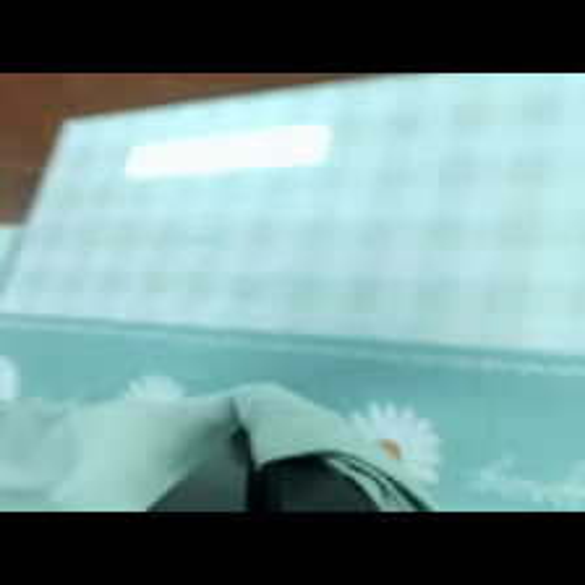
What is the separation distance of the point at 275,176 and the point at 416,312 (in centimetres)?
27.8

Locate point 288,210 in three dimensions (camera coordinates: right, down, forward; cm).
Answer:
(4.5, -14.8, 76.7)

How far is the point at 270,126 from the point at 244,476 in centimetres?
74.2

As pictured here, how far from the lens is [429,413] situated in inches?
23.64

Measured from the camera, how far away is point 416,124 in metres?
0.722

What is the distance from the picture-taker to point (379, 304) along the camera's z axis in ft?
2.190

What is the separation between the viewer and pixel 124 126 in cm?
96.4

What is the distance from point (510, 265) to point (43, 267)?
68.4cm

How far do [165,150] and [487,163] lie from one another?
466mm

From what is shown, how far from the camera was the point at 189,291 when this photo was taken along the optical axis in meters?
0.800

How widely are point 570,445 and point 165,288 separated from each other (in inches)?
20.34

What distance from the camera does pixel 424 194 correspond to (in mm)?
685

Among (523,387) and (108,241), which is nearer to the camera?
(523,387)

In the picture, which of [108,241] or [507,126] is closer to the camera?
[507,126]

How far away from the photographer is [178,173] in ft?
2.874

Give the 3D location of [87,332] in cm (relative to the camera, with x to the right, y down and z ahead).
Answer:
(-23.9, 1.0, 86.1)

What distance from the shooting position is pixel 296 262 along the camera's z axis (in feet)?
2.417

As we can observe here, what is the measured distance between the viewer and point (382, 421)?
623 mm

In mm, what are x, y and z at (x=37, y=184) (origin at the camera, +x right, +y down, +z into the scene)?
(-367, -241, 1019)

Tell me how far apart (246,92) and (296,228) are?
9.65 inches
